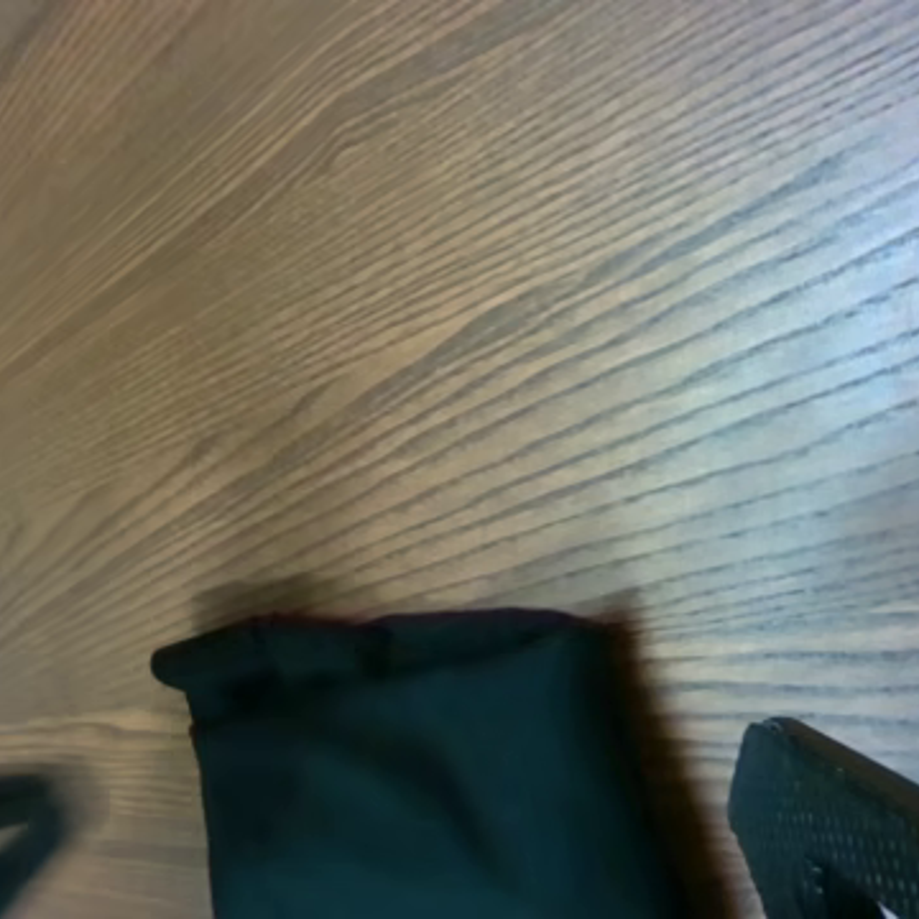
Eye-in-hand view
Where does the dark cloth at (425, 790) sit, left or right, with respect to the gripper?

right

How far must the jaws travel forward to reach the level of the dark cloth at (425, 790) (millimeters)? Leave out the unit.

131

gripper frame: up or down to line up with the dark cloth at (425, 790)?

down

